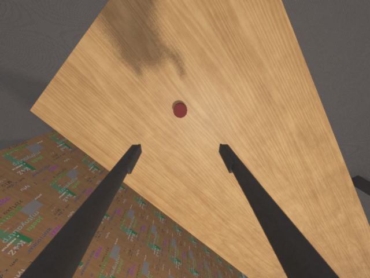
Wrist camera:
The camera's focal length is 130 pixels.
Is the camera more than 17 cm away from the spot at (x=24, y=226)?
Yes

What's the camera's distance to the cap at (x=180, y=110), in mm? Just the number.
311

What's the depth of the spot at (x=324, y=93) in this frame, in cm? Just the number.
118.9

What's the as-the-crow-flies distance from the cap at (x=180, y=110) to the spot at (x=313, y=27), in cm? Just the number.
143.9

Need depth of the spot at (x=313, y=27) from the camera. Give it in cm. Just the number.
99.5

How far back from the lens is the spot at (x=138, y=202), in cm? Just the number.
68.7

